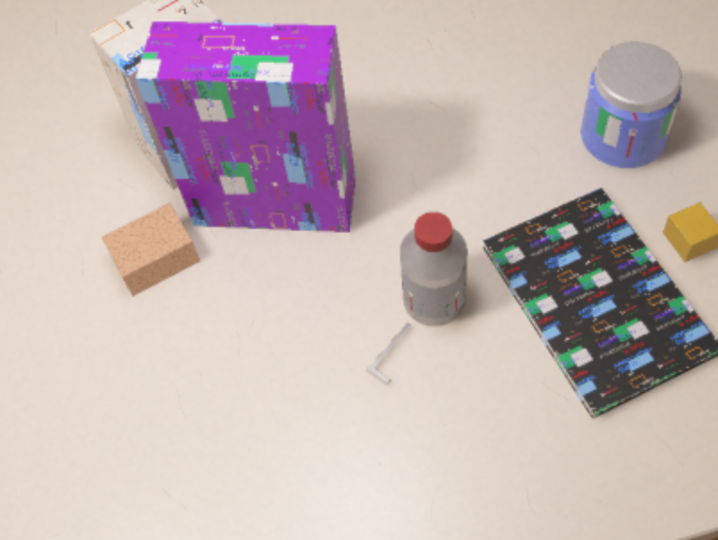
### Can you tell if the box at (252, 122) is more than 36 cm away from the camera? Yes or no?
Yes

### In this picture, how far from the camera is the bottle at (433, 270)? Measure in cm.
Roughly 76.2 cm

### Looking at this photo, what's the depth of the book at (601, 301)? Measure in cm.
Roughly 82.3 cm

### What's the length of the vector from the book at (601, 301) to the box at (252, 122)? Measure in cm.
Roughly 33.1 cm

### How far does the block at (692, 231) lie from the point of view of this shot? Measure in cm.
Roughly 83.0 cm

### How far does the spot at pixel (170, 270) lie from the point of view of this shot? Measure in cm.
Roughly 87.2 cm

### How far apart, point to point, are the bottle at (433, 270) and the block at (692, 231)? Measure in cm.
Roughly 24.4 cm

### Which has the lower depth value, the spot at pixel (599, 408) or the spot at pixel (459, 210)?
The spot at pixel (599, 408)

